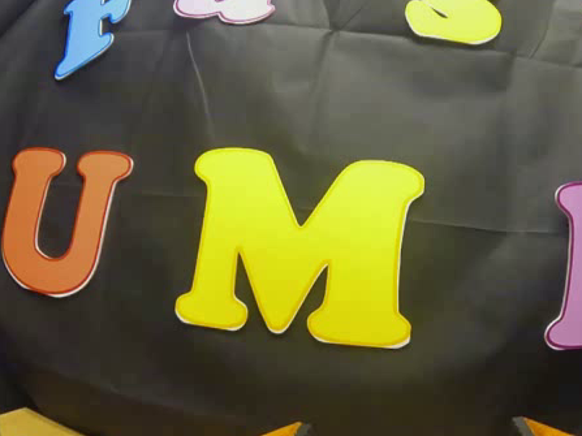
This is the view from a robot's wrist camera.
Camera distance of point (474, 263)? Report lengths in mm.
506 mm
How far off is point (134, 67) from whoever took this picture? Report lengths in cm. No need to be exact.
69 cm
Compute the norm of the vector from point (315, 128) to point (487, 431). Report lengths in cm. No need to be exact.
58 cm
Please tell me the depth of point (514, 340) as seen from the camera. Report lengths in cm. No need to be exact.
48 cm
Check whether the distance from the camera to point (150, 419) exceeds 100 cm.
nope
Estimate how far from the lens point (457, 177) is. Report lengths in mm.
546 mm
